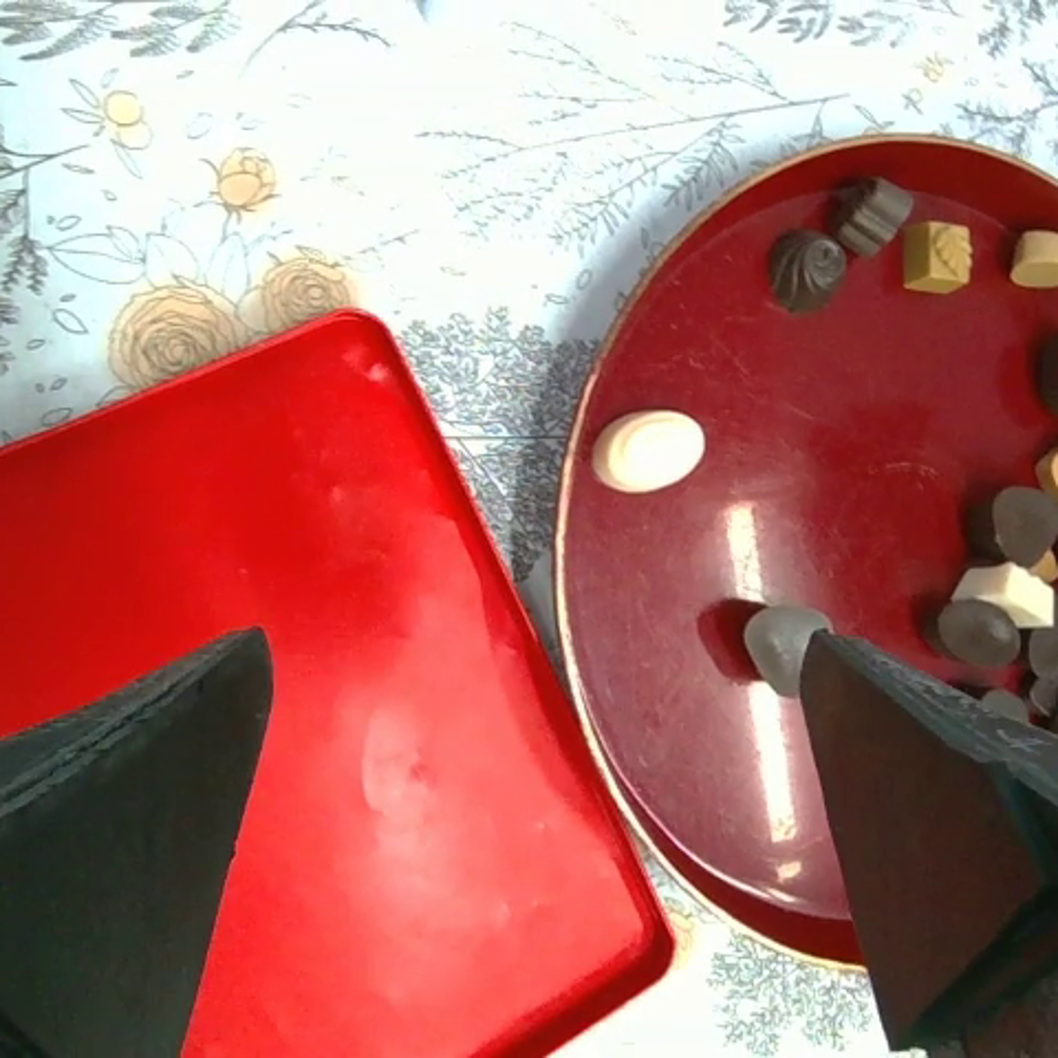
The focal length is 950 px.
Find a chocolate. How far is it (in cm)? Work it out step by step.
Location: (803, 258)
Edges: (807, 232), (807, 311)
Size in pixels = 311 - 232 = 79 px
Real size: about 2.7 cm
Depth = focal length * real size / size in pixels = 950 * 2.7 / 79 = 32.5 cm
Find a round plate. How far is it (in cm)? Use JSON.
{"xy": [860, 402], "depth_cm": 35.8}
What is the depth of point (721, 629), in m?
0.340
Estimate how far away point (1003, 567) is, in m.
0.356
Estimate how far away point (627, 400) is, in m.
0.326
